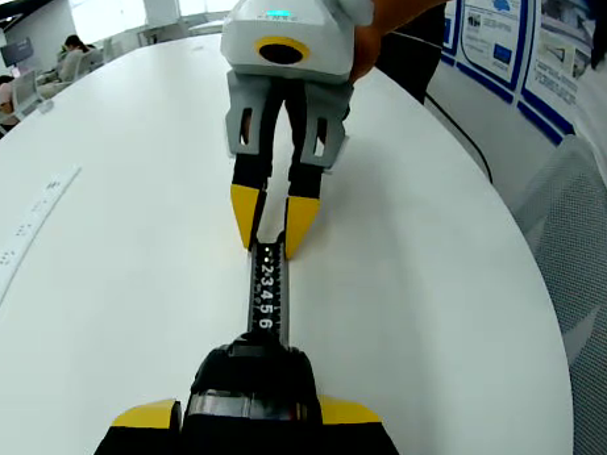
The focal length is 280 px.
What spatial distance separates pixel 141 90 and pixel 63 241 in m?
0.482

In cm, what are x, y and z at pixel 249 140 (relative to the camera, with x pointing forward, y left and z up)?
(18.3, 3.5, 6.1)

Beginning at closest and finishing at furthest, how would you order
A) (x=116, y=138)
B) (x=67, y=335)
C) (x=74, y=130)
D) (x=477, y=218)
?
(x=67, y=335) → (x=477, y=218) → (x=116, y=138) → (x=74, y=130)

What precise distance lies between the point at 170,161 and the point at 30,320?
227 mm

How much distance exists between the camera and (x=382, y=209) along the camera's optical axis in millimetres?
257

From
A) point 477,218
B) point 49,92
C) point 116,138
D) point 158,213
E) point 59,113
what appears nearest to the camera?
point 158,213

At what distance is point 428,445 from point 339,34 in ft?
0.760

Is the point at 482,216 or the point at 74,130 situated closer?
the point at 482,216

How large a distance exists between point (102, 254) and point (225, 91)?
392mm

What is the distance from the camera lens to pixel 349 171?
0.969ft

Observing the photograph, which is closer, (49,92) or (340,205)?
(340,205)

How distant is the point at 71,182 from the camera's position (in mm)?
266

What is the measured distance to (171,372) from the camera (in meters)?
0.138

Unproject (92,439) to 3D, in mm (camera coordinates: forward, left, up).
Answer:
(95, 123, -127)

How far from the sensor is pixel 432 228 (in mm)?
249

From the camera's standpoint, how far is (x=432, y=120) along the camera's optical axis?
45.5 cm

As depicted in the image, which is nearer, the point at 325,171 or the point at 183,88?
the point at 325,171

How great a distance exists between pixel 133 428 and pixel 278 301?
4.83 inches

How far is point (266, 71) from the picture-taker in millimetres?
164

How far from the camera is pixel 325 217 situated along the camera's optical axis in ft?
0.791

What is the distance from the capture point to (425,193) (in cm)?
28.5

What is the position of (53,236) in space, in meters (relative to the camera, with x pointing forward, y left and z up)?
(0.202, 0.253, 0.001)

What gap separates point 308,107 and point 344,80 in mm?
31
